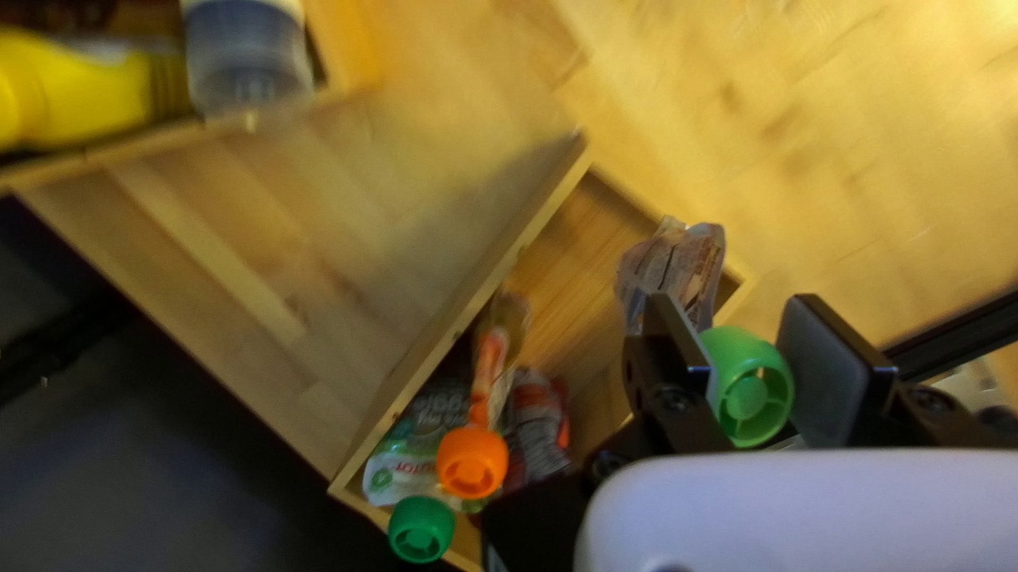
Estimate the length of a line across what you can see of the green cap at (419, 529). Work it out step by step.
Physical size ≈ 3.1 cm
Edges: (389, 521), (451, 539)
Apparent size = √((451 − 389)² + (539 − 521)²) = 65 px
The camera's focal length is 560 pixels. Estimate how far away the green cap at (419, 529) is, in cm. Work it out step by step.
Distance from the camera = focal length × physical size ÷ apparent size = 560 × 3.1 ÷ 65 = 26.7 cm
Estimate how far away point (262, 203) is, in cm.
38.5
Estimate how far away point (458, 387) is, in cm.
35.5
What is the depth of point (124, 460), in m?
0.518
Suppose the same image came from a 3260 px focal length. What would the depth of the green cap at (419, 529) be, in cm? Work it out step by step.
Distance from the camera = focal length × physical size ÷ apparent size = 3260 × 3.1 ÷ 65 = 155.5 cm
